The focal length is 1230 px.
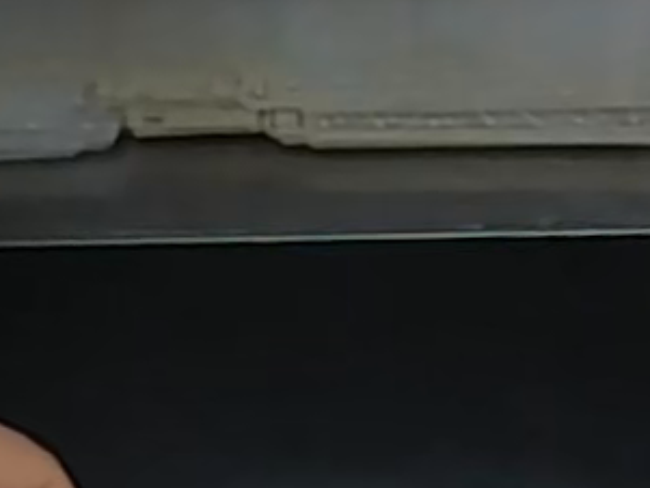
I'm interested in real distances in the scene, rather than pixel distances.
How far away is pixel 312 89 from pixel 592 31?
4.07 inches

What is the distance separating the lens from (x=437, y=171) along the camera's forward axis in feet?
1.368

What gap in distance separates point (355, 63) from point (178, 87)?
0.204 feet

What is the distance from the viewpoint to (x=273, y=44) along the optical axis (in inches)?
17.23

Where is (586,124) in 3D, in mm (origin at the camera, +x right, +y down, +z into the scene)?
(89, -41, 412)

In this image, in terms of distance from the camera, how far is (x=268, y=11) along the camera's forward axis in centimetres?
44.8

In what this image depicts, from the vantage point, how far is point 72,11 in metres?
0.463

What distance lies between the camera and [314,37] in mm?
439

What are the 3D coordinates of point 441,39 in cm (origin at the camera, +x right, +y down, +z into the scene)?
(4.2, -7.4, 43.6)

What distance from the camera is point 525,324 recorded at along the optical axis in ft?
1.238

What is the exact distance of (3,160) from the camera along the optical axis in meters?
0.430

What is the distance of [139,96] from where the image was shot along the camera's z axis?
433 mm

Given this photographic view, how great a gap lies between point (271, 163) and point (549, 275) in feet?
0.341

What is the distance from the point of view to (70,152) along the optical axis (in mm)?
430

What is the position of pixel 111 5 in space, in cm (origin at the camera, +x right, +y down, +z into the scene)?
(-7.9, -8.9, 46.1)
